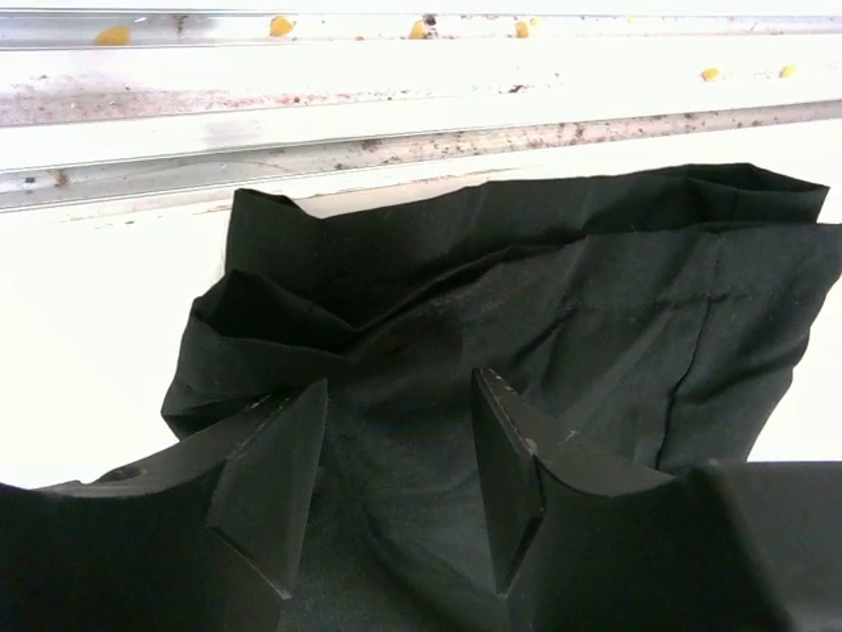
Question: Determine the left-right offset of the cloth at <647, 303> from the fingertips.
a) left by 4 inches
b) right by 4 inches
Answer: b) right by 4 inches

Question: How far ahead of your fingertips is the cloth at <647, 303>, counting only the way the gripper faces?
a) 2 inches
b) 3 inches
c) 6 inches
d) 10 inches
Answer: a) 2 inches

